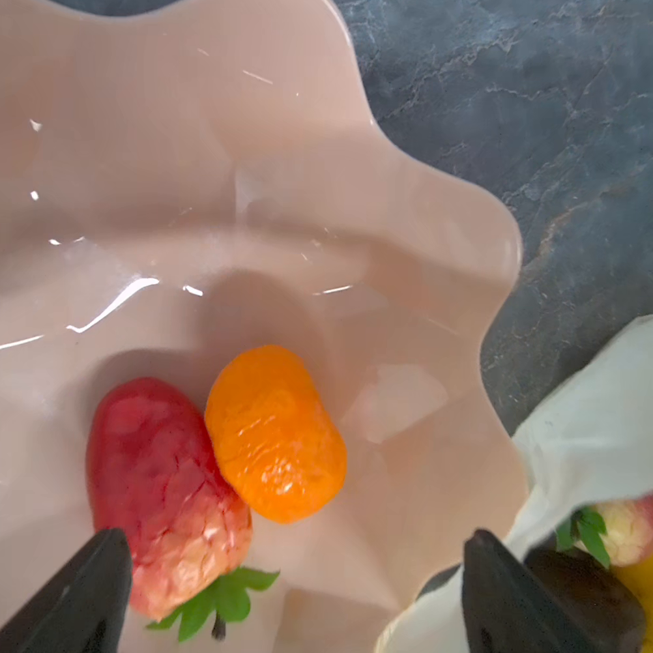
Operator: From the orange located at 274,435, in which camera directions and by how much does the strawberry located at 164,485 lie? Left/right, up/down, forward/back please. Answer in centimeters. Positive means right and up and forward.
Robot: -3.7, -1.7, 0.3
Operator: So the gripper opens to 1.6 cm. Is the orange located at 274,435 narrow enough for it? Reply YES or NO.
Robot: NO.
